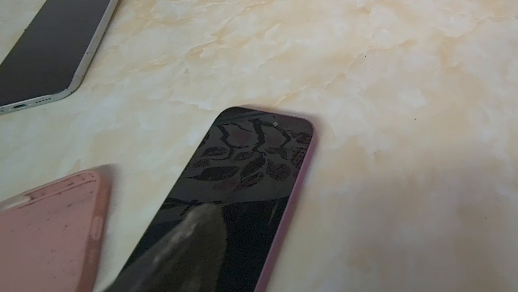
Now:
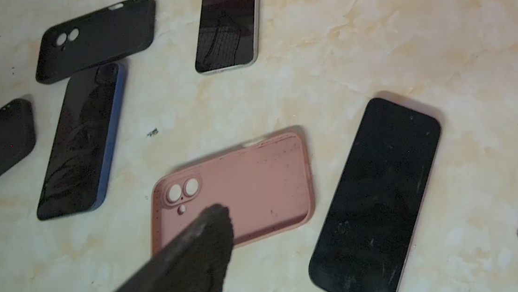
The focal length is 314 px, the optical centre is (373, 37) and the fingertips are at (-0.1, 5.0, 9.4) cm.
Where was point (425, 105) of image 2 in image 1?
[299, 113]
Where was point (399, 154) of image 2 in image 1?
[246, 181]
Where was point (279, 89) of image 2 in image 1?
[95, 121]
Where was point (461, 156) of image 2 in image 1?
[342, 169]
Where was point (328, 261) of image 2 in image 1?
out of view
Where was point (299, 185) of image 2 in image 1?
[74, 256]
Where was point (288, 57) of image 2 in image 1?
[124, 83]
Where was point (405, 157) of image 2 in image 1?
[254, 185]
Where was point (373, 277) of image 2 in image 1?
out of view
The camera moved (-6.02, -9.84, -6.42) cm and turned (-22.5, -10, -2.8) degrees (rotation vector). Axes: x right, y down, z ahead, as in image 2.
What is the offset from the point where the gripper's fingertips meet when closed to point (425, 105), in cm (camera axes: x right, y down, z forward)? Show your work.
Same point in image 1: (299, 113)
Lens distortion: small
Without the rotation = (299, 113) rotated by (22.5, 10, 2.8) degrees = (356, -15)
Parallax in y = -15 − 105 = -120 px
Pixels from centre = -15 − 37 = -52 px
Depth = (focal length × move down − pixels from centre × move ahead) ÷ parallax = (314 × (-9.84) − (-52) × (-6.42)) ÷ (-120) = (-3089.76 − 333.84) ÷ (-120) = -3423.6 ÷ (-120) = 28.5 cm
Right of the camera ≈ 4.7 cm
Down from the camera ≈ 5.7 cm
Offset = (right, down, depth) − fingertips = (4.7, 5.7, 28.5) − (-0.1, 5.0, 9.4) = (4.8, 0.7, 19.1) cm
Between the fingers? no
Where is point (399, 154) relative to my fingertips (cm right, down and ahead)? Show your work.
Same point in image 1: (246, 181)
Lens distortion: small
Without the rotation = (246, 181) rotated by (22.5, 10, 2.8) degrees = (311, 41)
Parallax in y = 41 − 154 = -113 px
Pixels from centre = 41 − 37 = 4 px
Depth = (focal length × move down − pixels from centre × move ahead) ÷ parallax = (314 × (-9.84) − 4 × (-6.42)) ÷ (-113) = (-3089.76 − (-25.68)) ÷ (-113) = -3064.08 ÷ (-113) = 27.1 cm
Right of the camera ≈ 2.2 cm
Down from the camera ≈ 9.4 cm
Offset = (right, down, depth) − fingertips = (2.2, 9.4, 27.1) − (-0.1, 5.0, 9.4) = (2.3, 4.4, 17.7) cm
Between the fingers? no
